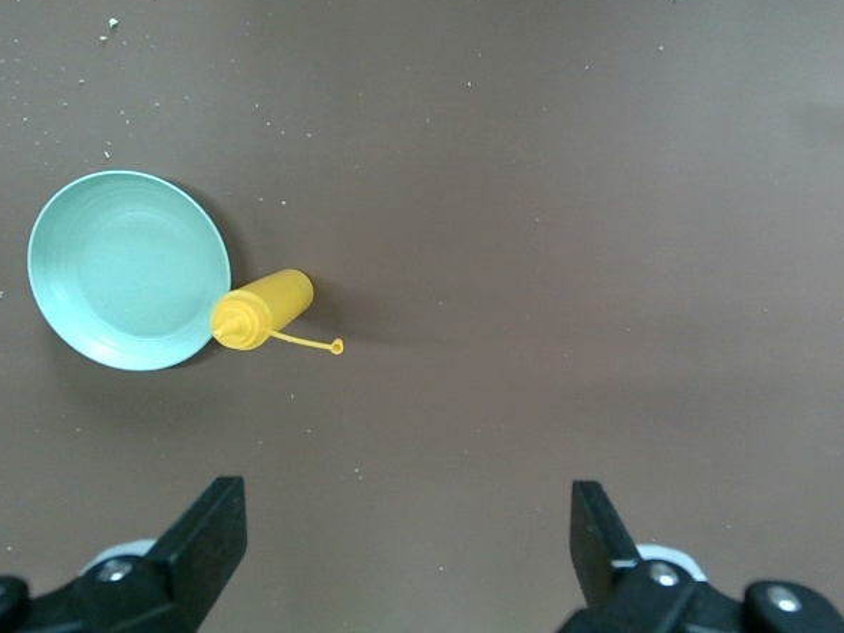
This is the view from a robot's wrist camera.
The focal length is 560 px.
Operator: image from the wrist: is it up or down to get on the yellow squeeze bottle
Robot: up
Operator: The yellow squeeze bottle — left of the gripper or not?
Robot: yep
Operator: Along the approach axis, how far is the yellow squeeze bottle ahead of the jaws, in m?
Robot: 0.260 m
